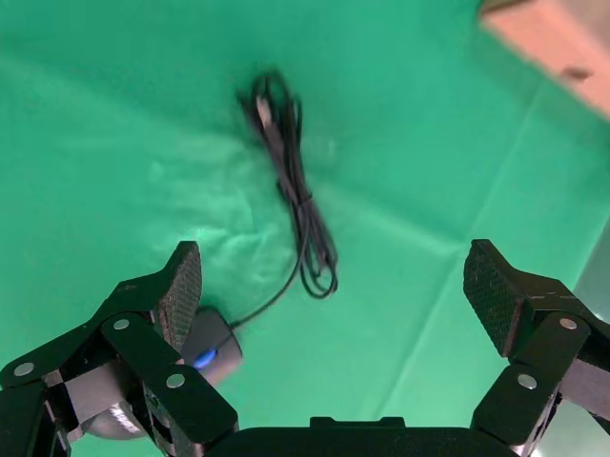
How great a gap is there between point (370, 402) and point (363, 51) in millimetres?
265

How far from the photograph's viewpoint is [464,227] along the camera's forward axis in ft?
1.078

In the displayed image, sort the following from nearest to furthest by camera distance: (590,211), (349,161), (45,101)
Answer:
(45,101) → (349,161) → (590,211)

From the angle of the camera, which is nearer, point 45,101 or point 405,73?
point 45,101

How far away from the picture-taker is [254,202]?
0.871 feet

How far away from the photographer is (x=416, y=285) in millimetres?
325

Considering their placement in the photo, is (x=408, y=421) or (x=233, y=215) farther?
(x=408, y=421)

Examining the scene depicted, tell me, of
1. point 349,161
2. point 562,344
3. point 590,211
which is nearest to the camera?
point 562,344

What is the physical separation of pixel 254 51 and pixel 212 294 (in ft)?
0.498

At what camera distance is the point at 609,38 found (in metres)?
0.332

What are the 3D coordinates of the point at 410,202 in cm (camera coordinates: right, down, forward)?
(7.7, -1.9, 30.6)

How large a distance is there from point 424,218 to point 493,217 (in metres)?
0.067

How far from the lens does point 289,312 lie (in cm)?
29.2

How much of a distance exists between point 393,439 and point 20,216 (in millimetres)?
232

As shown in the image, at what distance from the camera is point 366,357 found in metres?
0.324

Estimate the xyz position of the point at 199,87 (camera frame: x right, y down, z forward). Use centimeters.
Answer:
(-6.0, -8.1, 23.9)

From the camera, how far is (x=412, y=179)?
0.992 feet

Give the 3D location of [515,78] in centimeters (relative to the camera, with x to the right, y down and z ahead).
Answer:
(15.9, -11.4, 31.3)

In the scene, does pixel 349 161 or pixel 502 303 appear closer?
pixel 502 303

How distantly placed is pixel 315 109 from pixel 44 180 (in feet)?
0.526

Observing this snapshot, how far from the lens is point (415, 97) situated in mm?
288

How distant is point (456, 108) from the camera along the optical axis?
30.1 centimetres

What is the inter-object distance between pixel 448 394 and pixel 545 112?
25.2cm
